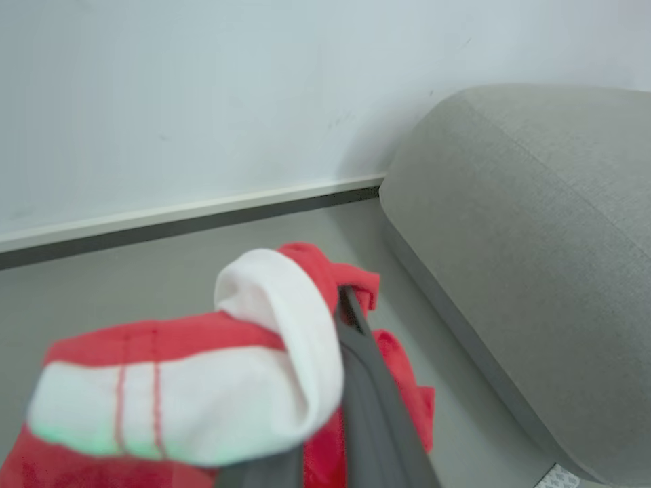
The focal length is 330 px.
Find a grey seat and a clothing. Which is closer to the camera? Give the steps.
Grey seat: at (565, 190), depth ≈ 37.5 cm
Clothing: at (203, 390), depth ≈ 6.0 cm
Compare the depths: 6.0 < 37.5
Answer: clothing
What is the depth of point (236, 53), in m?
0.415
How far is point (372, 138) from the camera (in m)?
0.651
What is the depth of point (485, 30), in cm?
56.3
